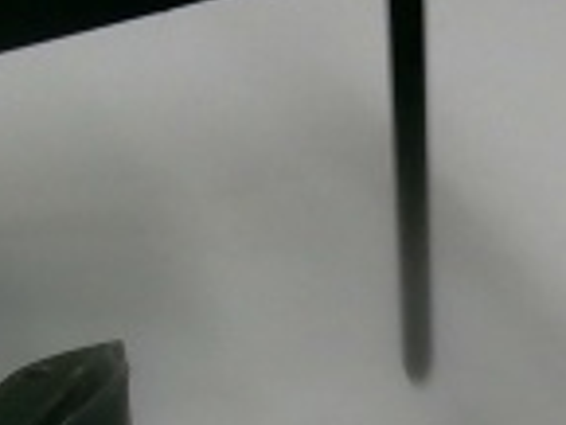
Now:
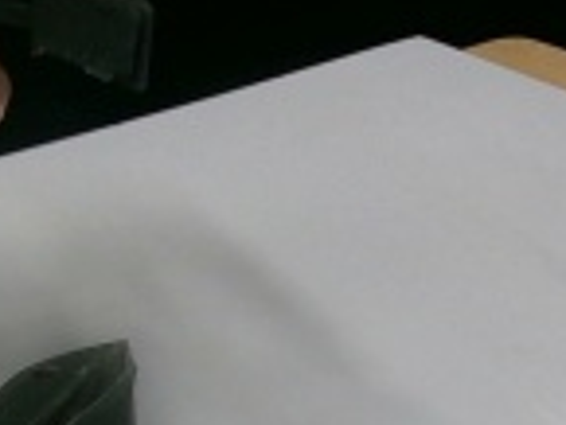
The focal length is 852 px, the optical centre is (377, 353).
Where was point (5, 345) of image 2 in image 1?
[29, 285]
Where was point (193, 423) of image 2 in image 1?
[228, 406]
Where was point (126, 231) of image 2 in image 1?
[166, 150]
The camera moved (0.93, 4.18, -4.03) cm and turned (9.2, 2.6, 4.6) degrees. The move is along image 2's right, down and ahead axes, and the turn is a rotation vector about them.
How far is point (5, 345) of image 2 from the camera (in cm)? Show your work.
In image 1: (29, 285)
Lens distortion: small
Corrected for the turn = (29, 285) rotated by (-9.2, -2.6, -4.6) degrees = (-17, 452)
Shift in y = 452 - 345 = 107 px
Pixels from centre = 452 - 353 = 99 px
Depth = (focal length * move down - pixels from centre * move ahead) / shift = (852 * 4.18 - 99 * (-4.03)) / 107 = (3561.36 - (-398.97)) / 107 = 3960.33 / 107 = 37.0 cm
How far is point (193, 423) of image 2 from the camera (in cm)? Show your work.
In image 1: (228, 406)
Lens distortion: small
Corrected for the turn = (228, 406) rotated by (-9.2, -2.6, -4.6) degrees = (194, 561)
Shift in y = 561 - 423 = 138 px
Pixels from centre = 561 - 353 = 208 px
Depth = (focal length * move down - pixels from centre * move ahead) / shift = (852 * 4.18 - 208 * (-4.03)) / 138 = (3561.36 - (-838.24)) / 138 = 4399.6 / 138 = 31.9 cm
